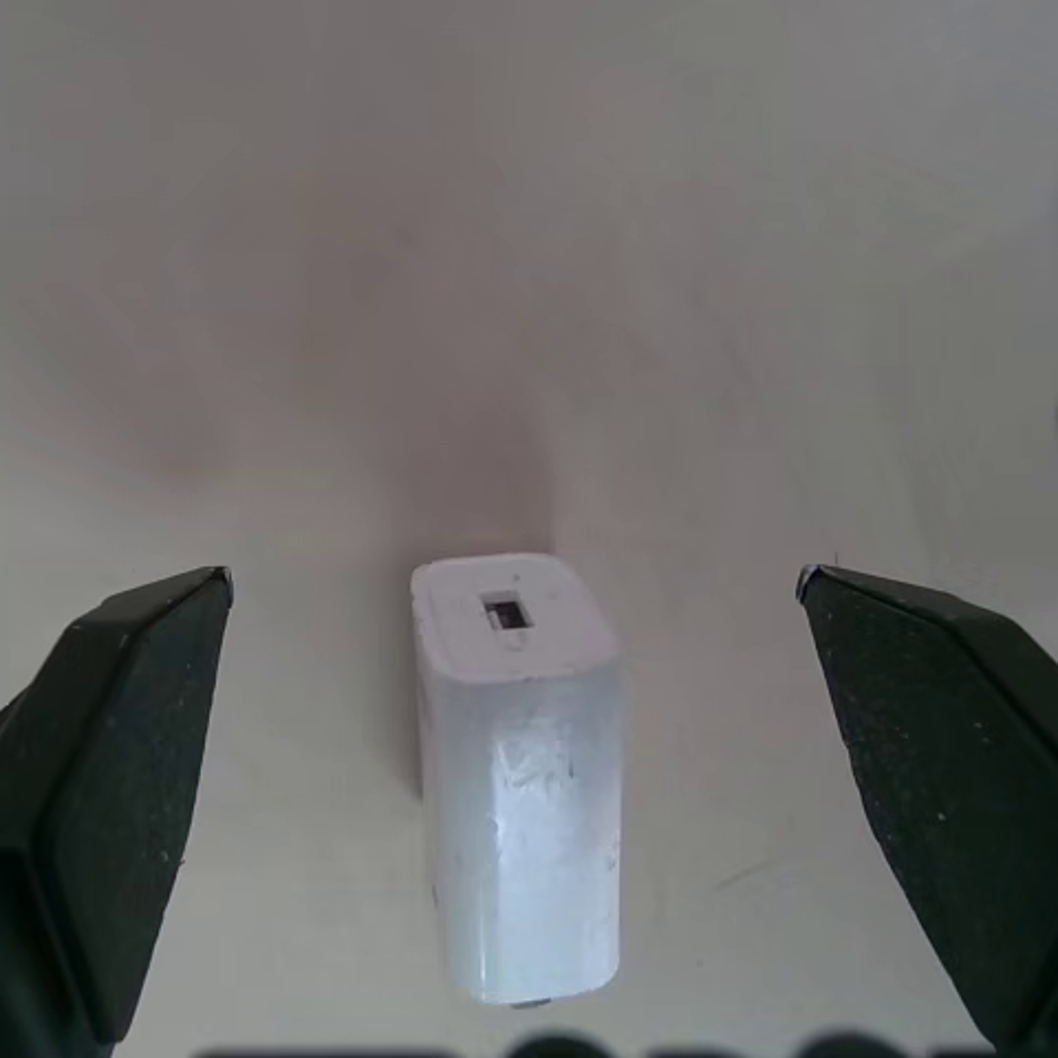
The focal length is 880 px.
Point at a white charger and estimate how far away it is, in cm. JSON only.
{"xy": [516, 799], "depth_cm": 10.7}
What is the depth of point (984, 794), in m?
0.071
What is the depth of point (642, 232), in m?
0.120
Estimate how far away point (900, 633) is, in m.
0.083
